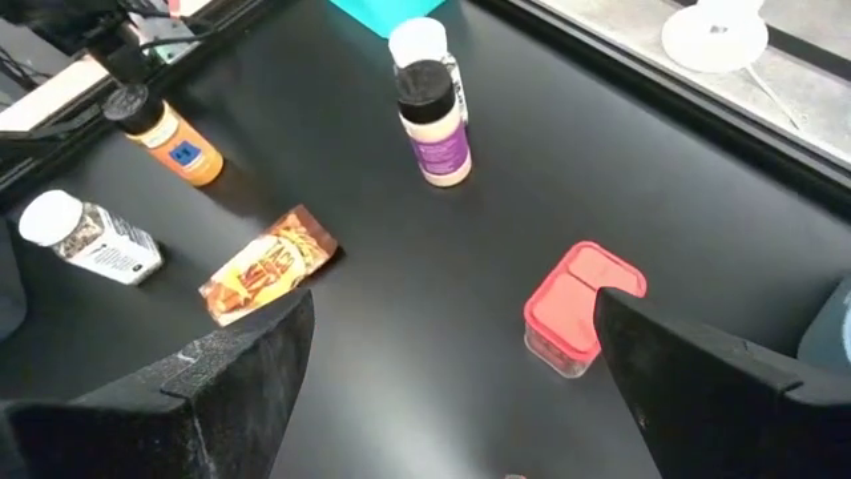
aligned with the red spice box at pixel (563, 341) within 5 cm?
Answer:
no
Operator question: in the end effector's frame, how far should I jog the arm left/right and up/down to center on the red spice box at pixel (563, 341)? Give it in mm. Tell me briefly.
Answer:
Move 71 mm right and 91 mm down.
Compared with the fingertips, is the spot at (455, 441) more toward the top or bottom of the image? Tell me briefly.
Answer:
The spot at (455, 441) is closer to the bottom edge than the fingertips.
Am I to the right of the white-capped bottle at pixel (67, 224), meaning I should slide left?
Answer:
yes
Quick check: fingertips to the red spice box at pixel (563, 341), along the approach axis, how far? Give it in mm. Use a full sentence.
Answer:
Moving straight along its axis, the tool tip reaches the level of the red spice box at pixel (563, 341) after 120 mm.
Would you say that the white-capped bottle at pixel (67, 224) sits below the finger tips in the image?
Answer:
No.
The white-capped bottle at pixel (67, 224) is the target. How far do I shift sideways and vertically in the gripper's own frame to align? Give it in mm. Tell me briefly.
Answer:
You'd move 302 mm left and 59 mm down.
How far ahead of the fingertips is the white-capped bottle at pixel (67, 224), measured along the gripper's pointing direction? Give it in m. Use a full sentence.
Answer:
The forward offset of the white-capped bottle at pixel (67, 224) from the gripper's fingertips along the approach axis is 0.234 m.
